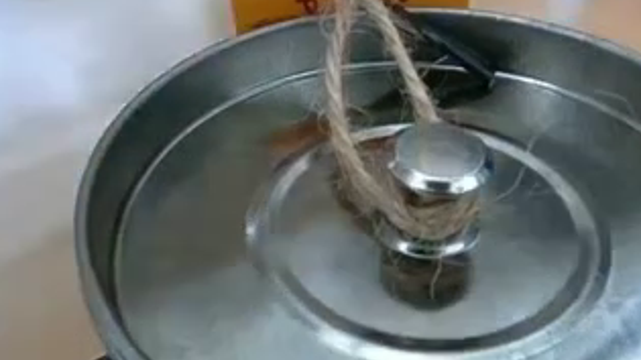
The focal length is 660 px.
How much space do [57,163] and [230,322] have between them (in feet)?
0.502

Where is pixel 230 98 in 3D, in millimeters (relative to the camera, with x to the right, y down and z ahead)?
(-16, -14, 120)

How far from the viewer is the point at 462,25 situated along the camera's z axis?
0.126 metres

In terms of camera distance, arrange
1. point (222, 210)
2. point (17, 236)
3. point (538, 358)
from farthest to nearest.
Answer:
point (17, 236)
point (222, 210)
point (538, 358)

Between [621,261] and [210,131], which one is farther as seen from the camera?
[210,131]

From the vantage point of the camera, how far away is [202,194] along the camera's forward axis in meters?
0.103

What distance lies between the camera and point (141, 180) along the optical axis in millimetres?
105

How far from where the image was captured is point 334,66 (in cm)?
12.0

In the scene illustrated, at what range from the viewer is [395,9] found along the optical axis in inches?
5.09

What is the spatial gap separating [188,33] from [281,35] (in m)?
0.162

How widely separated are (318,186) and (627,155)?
0.053 m

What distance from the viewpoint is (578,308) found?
0.279ft

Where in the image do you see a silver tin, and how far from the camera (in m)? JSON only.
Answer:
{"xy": [440, 291], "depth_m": 0.087}

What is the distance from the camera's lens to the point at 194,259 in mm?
92

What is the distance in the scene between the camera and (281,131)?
0.377ft

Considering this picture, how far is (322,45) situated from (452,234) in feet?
0.171

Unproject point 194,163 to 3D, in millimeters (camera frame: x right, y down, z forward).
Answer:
(-20, -2, 109)
